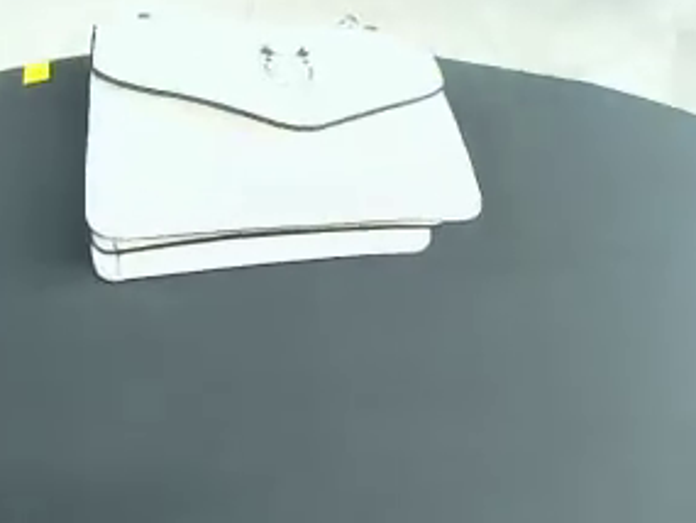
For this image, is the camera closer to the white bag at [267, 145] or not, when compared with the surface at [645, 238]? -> yes
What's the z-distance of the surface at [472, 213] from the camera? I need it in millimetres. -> Somewhere near 272 mm.
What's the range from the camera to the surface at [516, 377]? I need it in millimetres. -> The camera is 341 mm from the surface at [516, 377].
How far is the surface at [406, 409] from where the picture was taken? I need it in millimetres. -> Close to 300 mm.
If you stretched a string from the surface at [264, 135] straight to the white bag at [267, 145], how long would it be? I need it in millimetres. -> Close to 5 mm.
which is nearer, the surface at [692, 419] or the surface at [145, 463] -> It looks like the surface at [145, 463] is nearer.
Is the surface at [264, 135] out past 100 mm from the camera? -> yes
